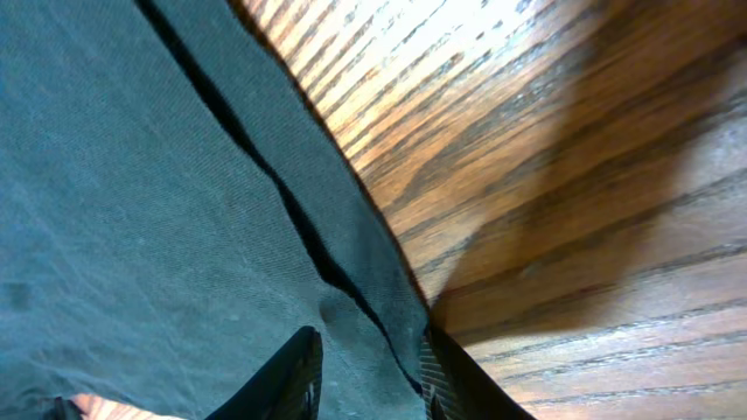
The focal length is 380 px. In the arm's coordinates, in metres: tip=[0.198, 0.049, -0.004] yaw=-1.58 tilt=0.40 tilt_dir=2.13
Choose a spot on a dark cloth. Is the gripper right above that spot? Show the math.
Dark cloth: pixel (195, 240)
Spot straight below the gripper: (376, 331)
Error right in the image ~ -0.058 m
Error up in the image ~ 0.009 m
Image right, in the arm's axes = (cos(yaw), sin(yaw)) = (cos(-1.58), sin(-1.58)) = (-0.009, -1.000)
Image up, in the arm's axes = (-sin(yaw), cos(yaw)) = (1.000, -0.009)
Move = error right * image right + error up * image up = -0.058 * (-0.009, -1.000) + 0.009 * (1.000, -0.009) = (0.010, 0.058) m
Target = tip + move = (0.198, 0.049) + (0.010, 0.058) = (0.208, 0.107) m
Length of the move = sqrt(0.010**2 + 0.058**2) = 0.059 m
Lined up (within 0.02 m)? 0.059 >= 0.02, so no
